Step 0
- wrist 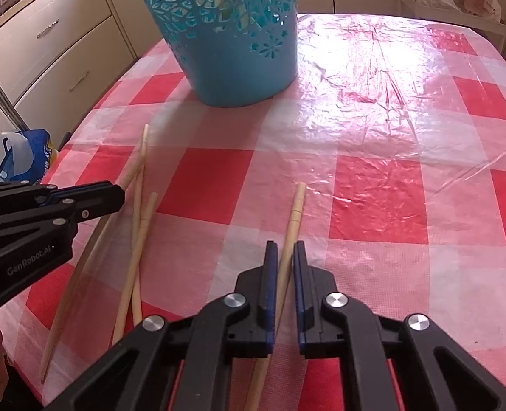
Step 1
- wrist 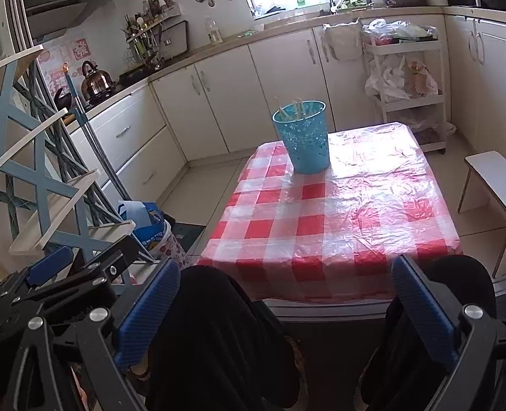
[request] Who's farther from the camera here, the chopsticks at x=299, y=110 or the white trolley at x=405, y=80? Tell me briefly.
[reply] It's the white trolley.
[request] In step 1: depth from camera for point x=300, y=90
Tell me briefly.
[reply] The camera is 1.389 m from point x=300, y=90.
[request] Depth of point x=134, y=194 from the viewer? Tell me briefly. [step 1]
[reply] That's 1.459 m.
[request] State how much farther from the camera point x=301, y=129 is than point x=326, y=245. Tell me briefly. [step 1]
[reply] 0.118 m farther.
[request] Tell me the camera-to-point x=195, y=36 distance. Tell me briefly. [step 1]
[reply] Around 1.750 m.
